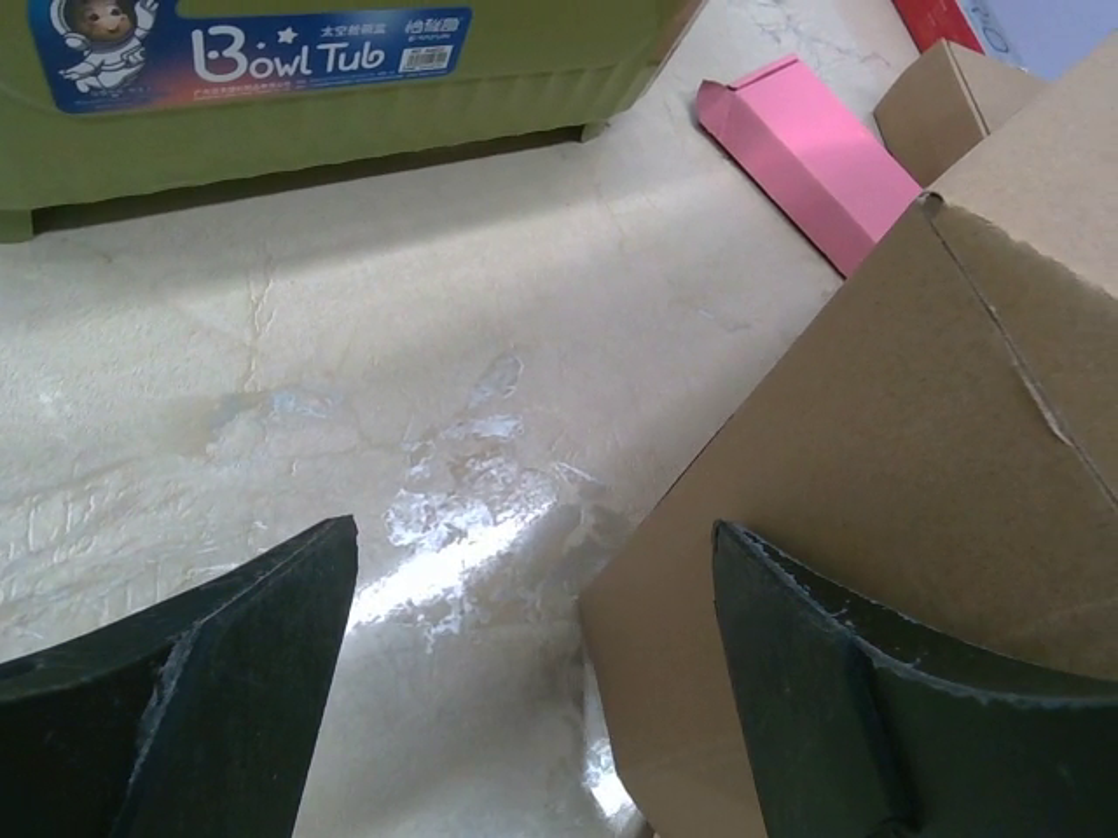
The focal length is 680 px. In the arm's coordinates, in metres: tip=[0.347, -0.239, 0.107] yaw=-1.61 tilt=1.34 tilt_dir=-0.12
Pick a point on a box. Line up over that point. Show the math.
Box: at (926, 453)
Spot straight below the gripper: (443, 623)
Gap right in the image ~ 0.040 m
Gap up in the image ~ -0.003 m
Image right, in the arm's axes = (cos(yaw), sin(yaw)) = (cos(-1.61), sin(-1.61)) = (-0.039, -0.999)
Image up, in the arm's axes = (-sin(yaw), cos(yaw)) = (0.999, -0.039)
Move = gap right * image right + gap up * image up = 0.040 * (-0.039, -0.999) + (-0.003) * (0.999, -0.039) = (-0.005, -0.040) m
New position = tip + move = (0.347, -0.239) + (-0.005, -0.040) = (0.342, -0.279) m
Length of the move = sqrt((-0.005)**2 + (-0.040)**2) = 0.040 m
Lined up to begin with (within 0.02 m)? 0.040 >= 0.02, so no
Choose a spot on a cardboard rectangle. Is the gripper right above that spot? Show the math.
Cardboard rectangle: at (816, 161)
Spot straight below the gripper: (443, 623)
Gap right in the image ~ 0.181 m
Gap up in the image ~ 0.261 m
Image right, in the arm's axes = (cos(yaw), sin(yaw)) = (cos(-1.61), sin(-1.61)) = (-0.039, -0.999)
Image up, in the arm's axes = (-sin(yaw), cos(yaw)) = (0.999, -0.039)
Move = gap right * image right + gap up * image up = 0.181 * (-0.039, -0.999) + 0.261 * (0.999, -0.039) = (0.254, -0.191) m
New position = tip + move = (0.347, -0.239) + (0.254, -0.191) = (0.601, -0.430) m
Length of the move = sqrt(0.254**2 + (-0.191)**2) = 0.318 m
Lined up (within 0.02 m)? 0.318 >= 0.02, so no
